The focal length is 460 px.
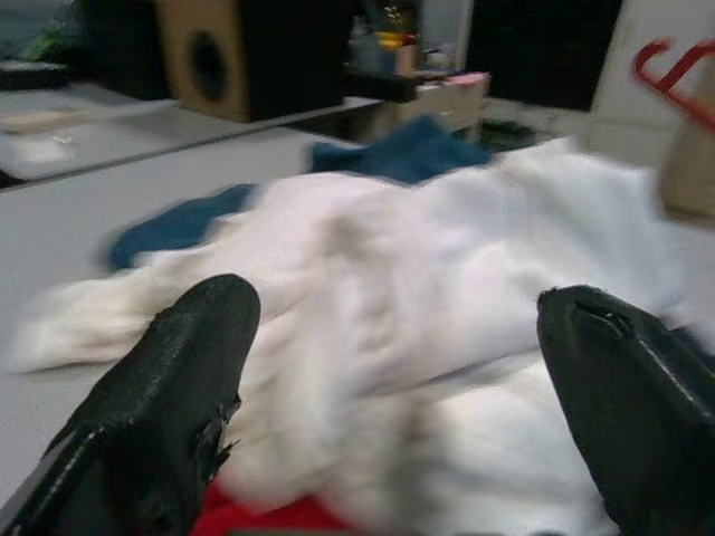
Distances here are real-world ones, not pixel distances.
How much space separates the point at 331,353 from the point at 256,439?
45 millimetres

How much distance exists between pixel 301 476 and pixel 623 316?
0.124 m

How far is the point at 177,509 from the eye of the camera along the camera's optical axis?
65 millimetres

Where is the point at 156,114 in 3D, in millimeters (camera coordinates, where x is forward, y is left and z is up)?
(849, 382, 292)

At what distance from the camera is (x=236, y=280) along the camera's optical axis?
0.313ft

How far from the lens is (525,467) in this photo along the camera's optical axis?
0.509 ft

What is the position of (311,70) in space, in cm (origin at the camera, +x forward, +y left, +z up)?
(82.7, 9.0, 36.3)

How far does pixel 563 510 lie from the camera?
154 millimetres

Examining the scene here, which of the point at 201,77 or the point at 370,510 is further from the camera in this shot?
the point at 201,77

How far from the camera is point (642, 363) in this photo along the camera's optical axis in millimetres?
67

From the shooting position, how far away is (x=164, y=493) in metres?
0.063

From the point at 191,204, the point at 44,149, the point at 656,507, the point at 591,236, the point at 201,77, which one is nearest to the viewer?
the point at 656,507

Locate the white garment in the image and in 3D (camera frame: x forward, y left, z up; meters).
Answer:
(446,290), at (0.181, -0.034, -0.009)

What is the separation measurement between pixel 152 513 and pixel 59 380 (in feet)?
0.829

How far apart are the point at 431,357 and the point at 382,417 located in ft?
0.090

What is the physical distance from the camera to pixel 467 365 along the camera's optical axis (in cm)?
17.2

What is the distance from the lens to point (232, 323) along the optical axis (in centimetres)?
8.6

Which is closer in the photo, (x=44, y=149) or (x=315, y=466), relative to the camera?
(x=315, y=466)
